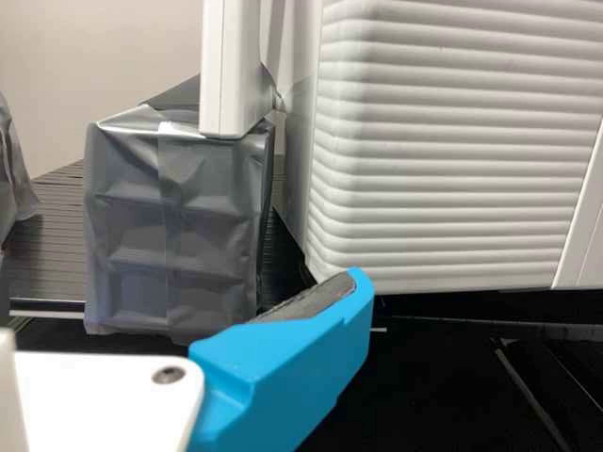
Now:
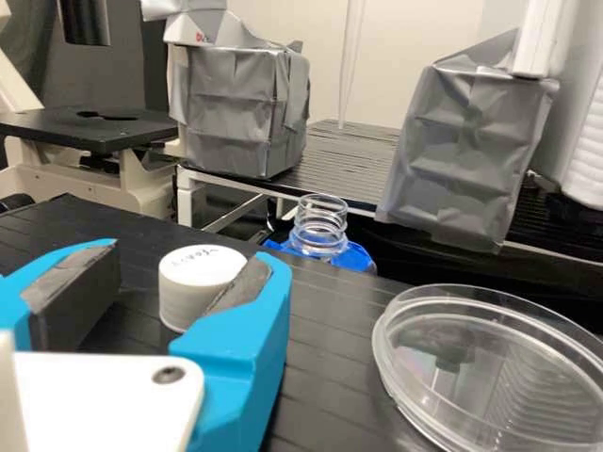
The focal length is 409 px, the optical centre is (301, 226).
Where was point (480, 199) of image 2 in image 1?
[213, 290]
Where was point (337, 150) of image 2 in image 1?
hidden
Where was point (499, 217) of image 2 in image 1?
[241, 310]
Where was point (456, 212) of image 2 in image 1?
[189, 310]
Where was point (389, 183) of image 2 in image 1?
[90, 284]
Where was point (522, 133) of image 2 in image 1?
[237, 206]
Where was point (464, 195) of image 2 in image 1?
[192, 288]
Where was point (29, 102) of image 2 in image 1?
out of view
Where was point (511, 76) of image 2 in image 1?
[203, 136]
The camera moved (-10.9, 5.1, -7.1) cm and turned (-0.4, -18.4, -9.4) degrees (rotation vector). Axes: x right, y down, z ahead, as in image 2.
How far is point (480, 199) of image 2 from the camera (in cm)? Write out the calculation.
In image 1: (213, 290)
Lens distortion: small
Without the rotation = (213, 290) rotated by (0.4, 18.4, 9.4) degrees = (336, 282)
Shift in x = 336 - 480 = -144 px
Pixels from centre = 336 - 301 = 35 px
Depth = (focal length · move right - pixels from centre · move ahead) / shift = (409 · (-10.9) - 35 · (-7.1)) / (-144) = (-4458.1 - (-248.5)) / (-144) = -4209.6 / (-144) = 29.2 cm
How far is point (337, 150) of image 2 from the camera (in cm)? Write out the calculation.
In image 1: hidden, so can't triangulate
Depth ≈ 56.6 cm
